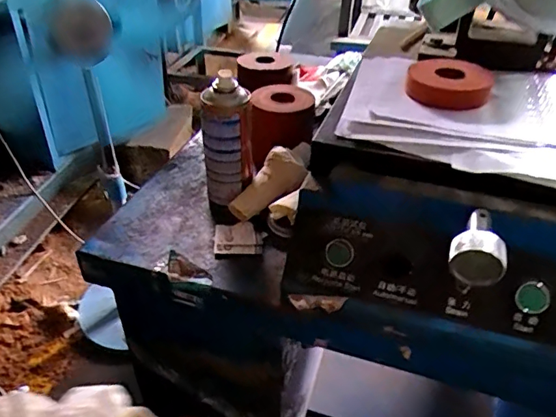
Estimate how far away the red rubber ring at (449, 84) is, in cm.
57.4
